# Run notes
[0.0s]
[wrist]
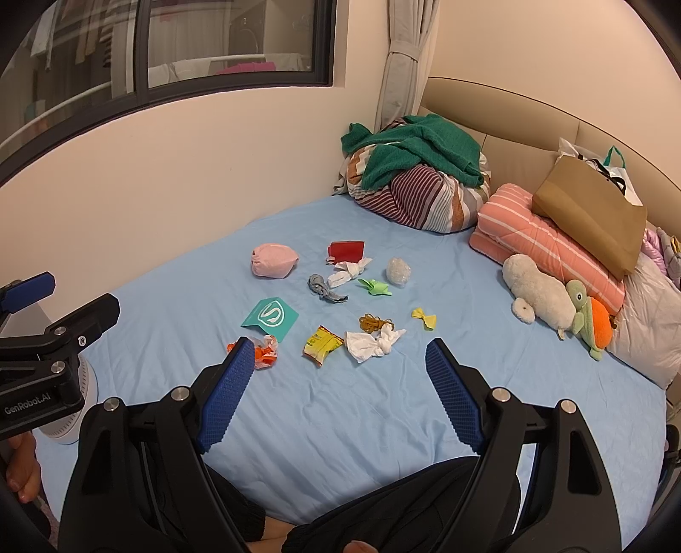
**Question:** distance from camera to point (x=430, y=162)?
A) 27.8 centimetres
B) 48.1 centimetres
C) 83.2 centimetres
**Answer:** C

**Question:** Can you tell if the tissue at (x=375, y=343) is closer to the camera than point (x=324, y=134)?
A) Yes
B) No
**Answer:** A

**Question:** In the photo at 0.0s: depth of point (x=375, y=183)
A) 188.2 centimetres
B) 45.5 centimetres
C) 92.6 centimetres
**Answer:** C

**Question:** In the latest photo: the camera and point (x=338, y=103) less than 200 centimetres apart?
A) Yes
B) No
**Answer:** A

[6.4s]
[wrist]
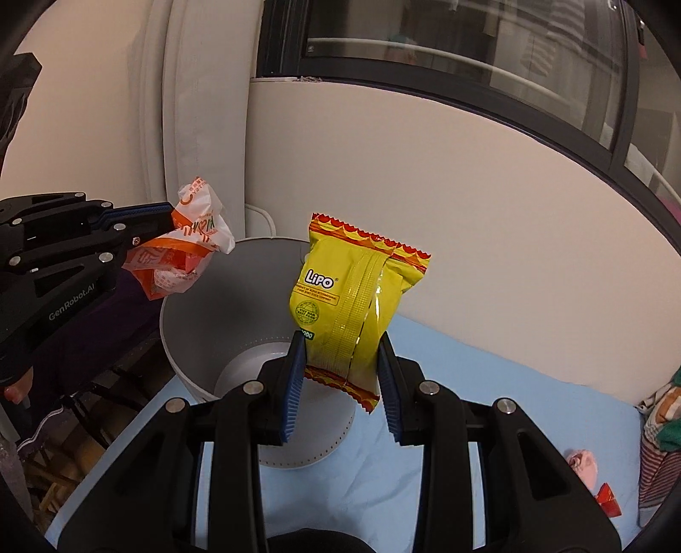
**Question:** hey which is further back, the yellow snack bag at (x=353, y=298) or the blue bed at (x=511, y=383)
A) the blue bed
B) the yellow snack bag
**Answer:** A

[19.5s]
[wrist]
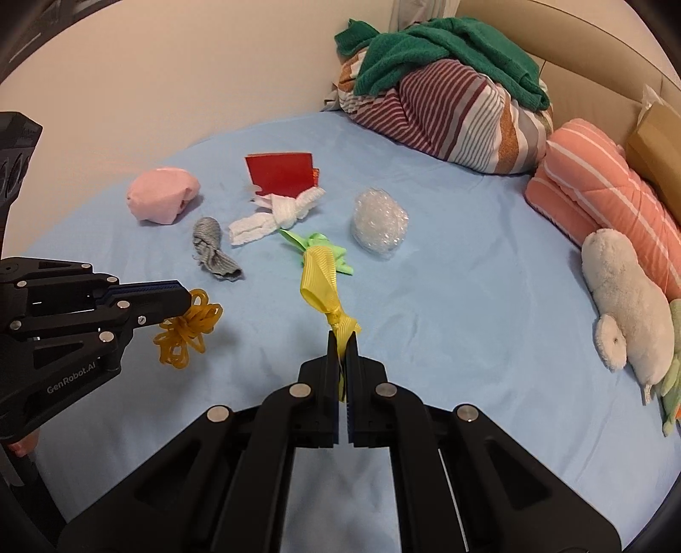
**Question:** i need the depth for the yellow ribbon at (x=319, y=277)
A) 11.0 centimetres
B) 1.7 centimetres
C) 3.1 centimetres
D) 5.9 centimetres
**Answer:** A

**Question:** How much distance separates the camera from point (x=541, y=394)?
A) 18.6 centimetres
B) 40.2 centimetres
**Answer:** A

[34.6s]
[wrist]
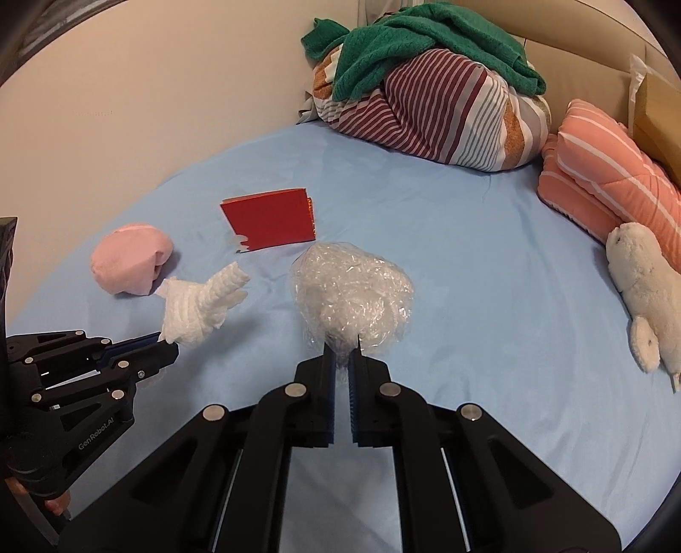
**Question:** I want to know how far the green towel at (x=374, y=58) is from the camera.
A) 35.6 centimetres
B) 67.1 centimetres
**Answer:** A

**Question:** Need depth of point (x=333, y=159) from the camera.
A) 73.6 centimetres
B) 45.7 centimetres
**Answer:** B

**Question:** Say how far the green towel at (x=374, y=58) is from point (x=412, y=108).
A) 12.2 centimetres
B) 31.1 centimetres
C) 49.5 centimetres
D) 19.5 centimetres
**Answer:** A

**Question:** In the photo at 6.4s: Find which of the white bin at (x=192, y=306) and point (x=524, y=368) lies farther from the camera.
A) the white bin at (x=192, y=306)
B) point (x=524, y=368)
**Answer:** B

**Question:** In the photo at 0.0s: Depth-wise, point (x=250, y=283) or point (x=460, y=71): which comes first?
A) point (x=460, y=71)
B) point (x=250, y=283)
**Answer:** B

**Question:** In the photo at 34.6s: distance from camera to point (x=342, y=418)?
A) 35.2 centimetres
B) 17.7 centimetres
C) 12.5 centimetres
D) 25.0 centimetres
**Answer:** B

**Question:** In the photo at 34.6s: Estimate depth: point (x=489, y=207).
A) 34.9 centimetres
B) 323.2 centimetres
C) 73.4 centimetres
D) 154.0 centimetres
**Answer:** A

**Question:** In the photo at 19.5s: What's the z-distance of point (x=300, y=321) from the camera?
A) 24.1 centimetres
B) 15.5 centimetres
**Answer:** A

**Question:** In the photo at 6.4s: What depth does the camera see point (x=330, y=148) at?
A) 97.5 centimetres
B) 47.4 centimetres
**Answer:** B

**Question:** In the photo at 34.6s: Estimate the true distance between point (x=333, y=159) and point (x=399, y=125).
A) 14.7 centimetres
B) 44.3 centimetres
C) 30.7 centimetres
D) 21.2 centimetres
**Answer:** A

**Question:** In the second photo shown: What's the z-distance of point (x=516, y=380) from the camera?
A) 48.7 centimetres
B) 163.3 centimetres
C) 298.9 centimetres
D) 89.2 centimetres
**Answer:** A

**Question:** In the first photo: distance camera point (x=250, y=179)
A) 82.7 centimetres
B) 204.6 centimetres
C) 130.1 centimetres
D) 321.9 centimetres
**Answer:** A

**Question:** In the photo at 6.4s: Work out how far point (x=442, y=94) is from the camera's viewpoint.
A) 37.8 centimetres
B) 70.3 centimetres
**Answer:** A

